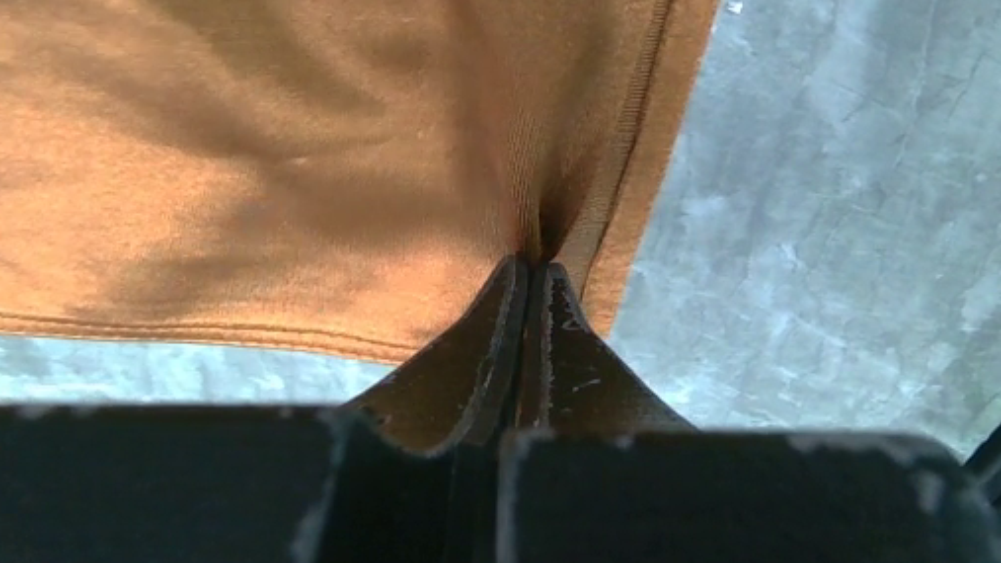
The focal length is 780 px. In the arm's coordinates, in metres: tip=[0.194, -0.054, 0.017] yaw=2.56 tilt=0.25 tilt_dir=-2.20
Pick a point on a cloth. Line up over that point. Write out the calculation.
Cloth: pixel (326, 8)
Going straight down, the gripper lands at: (538, 243)
Error right in the picture ≈ -0.035 m
Error up in the picture ≈ 0.050 m
Picture right, in the arm's axes = (cos(yaw), sin(yaw)) = (cos(2.56), sin(2.56)) = (-0.836, 0.549)
Picture up, in the arm's axes = (-sin(yaw), cos(yaw)) = (-0.549, -0.836)
Move = error right × picture right + error up × picture up = -0.035 × (-0.836, 0.549) + 0.050 × (-0.549, -0.836) = (0.002, -0.061) m
Goal = tip + move = (0.194, -0.054) + (0.002, -0.061) = (0.196, -0.115) m
Distance to move = √(0.002² + (-0.061)²) = 0.061 m
Lined up already (within 0.02 m)? 0.061 ≥ 0.02, so no
